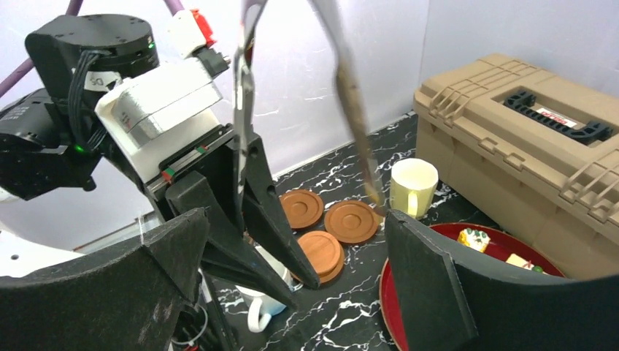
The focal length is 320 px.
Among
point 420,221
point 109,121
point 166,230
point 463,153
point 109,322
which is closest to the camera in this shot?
point 109,322

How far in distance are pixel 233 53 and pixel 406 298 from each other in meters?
0.592

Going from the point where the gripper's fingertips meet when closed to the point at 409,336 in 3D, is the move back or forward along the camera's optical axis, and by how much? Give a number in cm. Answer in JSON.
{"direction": "back", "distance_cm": 3.5}

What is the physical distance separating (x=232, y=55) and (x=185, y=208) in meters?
0.503

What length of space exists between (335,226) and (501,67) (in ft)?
1.485

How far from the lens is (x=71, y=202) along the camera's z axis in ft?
2.036

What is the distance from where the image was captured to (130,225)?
2.340 feet

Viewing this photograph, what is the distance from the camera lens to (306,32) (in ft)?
2.146

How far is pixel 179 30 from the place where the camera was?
0.158 meters

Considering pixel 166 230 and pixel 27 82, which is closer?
pixel 166 230

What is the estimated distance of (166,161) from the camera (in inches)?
7.22

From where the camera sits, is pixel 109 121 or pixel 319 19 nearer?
pixel 109 121

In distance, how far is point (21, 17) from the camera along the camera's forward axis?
0.443 metres

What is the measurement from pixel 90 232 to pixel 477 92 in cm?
82.9

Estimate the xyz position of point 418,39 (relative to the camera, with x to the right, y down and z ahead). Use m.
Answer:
(0.285, -0.366, 0.825)

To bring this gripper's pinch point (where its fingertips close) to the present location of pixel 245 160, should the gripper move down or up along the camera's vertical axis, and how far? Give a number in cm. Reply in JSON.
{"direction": "up", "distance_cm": 2.9}

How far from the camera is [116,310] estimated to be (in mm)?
79

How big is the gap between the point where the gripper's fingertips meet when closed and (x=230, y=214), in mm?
80

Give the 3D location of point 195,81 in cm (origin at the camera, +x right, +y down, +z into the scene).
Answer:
(-5.4, -4.6, 15.0)

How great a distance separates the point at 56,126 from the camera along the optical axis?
0.231m

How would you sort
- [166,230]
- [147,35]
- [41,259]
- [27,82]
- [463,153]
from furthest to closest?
[463,153]
[27,82]
[41,259]
[147,35]
[166,230]

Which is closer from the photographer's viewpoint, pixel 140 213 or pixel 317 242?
pixel 317 242

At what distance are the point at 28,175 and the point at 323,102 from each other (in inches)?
24.84

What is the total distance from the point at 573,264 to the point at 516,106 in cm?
26.4

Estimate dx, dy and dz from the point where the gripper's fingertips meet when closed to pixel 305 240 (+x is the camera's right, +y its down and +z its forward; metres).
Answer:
(-0.001, 0.102, 0.462)

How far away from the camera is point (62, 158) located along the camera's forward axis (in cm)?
22.5

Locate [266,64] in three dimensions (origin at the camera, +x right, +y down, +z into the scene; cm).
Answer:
(-9.1, -23.4, 65.1)
